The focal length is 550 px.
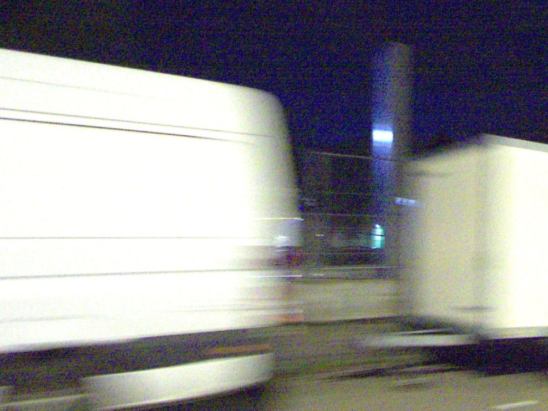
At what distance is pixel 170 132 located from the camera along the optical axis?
4065 millimetres

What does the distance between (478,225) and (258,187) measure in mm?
2385

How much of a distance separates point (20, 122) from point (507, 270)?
13.7 ft

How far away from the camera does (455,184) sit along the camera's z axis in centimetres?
562

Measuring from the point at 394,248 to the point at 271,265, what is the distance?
769 centimetres

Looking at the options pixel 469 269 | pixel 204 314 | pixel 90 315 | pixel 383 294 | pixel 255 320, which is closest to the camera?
pixel 90 315

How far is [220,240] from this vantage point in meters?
4.05

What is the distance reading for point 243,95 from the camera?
14.2ft

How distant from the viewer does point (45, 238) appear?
370 cm

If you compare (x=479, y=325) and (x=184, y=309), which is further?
(x=479, y=325)

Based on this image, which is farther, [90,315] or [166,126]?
[166,126]

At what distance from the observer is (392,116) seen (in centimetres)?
1138

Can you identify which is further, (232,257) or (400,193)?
(400,193)

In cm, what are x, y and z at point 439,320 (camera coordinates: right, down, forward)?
(181, 122, 577)

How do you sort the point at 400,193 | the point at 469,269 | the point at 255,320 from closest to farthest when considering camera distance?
the point at 255,320 < the point at 469,269 < the point at 400,193

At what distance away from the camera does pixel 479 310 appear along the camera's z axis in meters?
5.07

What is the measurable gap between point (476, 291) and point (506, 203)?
2.94 ft

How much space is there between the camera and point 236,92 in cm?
431

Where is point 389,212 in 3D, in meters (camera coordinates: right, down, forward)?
(2.43, 0.13, 11.34)

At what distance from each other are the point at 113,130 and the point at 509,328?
3.89 m

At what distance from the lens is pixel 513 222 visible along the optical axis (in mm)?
5101

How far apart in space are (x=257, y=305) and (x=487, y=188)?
8.64 ft

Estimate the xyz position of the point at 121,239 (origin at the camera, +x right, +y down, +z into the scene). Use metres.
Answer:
(-0.98, 0.22, 3.85)
